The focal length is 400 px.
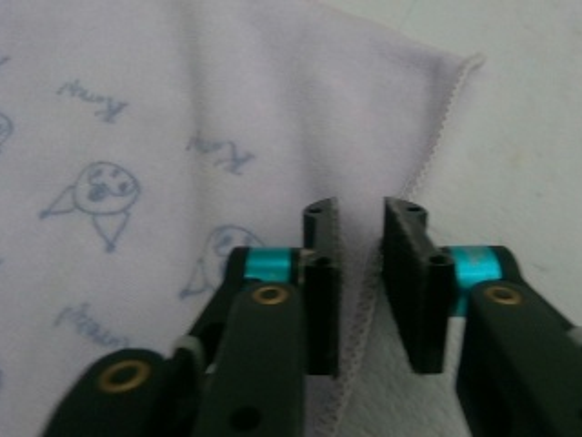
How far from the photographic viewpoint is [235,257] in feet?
0.278

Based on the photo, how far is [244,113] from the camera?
0.137 m

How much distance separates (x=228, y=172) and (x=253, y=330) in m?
0.074

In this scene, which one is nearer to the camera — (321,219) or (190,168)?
(321,219)

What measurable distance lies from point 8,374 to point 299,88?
0.392 feet

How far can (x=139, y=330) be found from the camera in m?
0.109

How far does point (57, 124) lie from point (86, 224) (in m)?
0.042

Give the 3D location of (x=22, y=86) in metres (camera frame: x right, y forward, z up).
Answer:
(-0.097, 0.150, 0.048)

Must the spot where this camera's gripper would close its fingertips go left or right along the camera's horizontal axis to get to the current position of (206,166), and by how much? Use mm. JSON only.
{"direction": "left", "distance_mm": 44}

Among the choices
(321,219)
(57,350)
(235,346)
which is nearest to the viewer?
(235,346)

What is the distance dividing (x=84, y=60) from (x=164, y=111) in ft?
0.140

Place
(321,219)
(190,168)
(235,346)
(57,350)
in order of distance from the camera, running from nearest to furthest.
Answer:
(235,346) → (321,219) → (57,350) → (190,168)

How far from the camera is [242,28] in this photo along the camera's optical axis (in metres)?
0.154

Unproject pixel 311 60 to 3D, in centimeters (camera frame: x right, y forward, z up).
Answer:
(0.8, 14.5, 5.8)

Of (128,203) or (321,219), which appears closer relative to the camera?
(321,219)

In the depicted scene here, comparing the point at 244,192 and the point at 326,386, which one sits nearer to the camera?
the point at 326,386

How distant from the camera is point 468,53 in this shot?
0.141m

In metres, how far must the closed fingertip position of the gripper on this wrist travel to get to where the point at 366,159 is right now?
0.030

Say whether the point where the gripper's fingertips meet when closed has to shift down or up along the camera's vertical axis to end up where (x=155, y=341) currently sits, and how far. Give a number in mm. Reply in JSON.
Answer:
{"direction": "down", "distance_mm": 26}

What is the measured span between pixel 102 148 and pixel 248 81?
0.178ft

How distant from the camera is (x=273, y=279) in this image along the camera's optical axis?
81 mm

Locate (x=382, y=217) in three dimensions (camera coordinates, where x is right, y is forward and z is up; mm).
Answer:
(24, 100, 0)

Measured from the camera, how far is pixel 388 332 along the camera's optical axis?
0.098 metres

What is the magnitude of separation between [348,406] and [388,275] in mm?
35

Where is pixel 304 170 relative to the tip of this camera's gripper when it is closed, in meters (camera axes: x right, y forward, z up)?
(-0.013, 0.014, 0.022)

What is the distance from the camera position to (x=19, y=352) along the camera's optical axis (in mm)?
110

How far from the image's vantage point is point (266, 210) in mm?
121
